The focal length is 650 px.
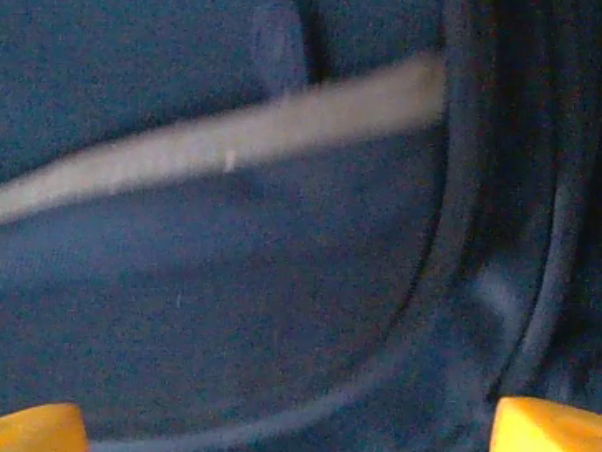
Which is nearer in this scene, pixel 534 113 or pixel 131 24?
pixel 534 113

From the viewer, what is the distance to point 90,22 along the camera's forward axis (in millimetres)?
163

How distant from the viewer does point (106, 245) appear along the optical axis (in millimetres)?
150

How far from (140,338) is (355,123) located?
0.230 ft

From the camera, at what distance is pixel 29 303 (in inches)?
6.45

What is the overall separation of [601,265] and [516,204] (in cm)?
3.2

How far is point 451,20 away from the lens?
121 mm

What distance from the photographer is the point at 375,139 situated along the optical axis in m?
0.124

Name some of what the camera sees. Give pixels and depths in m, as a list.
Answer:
- bag (128,206): 0.145 m

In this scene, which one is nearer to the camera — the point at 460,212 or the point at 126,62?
the point at 460,212

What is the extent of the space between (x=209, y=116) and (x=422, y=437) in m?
0.086

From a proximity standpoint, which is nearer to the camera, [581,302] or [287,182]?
[287,182]

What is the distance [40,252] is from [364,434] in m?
0.089

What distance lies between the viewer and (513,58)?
0.425 feet

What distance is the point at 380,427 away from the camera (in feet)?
0.484

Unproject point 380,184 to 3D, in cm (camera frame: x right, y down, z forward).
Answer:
(1.5, -0.8, 12.6)

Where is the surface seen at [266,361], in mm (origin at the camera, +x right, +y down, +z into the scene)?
(-7, 28, 137)

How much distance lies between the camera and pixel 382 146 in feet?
0.408
